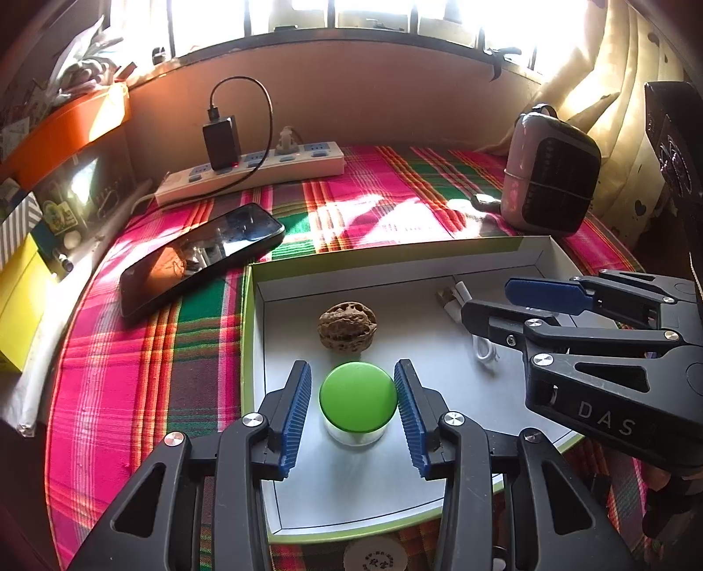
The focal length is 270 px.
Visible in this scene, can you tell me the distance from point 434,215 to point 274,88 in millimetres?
342

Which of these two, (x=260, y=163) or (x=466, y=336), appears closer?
(x=466, y=336)

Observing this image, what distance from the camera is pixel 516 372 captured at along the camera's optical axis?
0.14 m

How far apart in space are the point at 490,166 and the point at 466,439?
468mm

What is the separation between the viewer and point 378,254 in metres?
0.17

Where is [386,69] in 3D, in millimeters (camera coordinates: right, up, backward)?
(59, 381, -329)

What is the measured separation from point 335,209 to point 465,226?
13.0cm

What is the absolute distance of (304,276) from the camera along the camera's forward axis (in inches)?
6.66

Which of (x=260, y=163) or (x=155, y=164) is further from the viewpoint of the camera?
(x=155, y=164)

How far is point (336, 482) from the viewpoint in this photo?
0.11 metres

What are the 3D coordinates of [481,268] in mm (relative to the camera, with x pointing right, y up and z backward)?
(102, 24, -195)

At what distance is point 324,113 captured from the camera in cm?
37.9

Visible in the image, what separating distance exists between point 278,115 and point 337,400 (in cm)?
45.1

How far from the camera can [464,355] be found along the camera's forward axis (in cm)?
15.4

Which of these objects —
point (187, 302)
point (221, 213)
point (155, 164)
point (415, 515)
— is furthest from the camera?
point (155, 164)

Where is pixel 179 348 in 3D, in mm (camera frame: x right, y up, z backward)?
(-116, -33, -155)

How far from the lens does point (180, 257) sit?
199 mm

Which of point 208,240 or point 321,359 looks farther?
point 208,240

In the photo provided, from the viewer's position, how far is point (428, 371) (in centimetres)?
14.8

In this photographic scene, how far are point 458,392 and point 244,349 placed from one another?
11.6 centimetres

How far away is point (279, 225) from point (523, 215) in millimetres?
238

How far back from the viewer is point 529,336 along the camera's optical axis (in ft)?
0.29

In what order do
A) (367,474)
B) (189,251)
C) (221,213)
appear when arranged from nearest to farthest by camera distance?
(367,474)
(189,251)
(221,213)
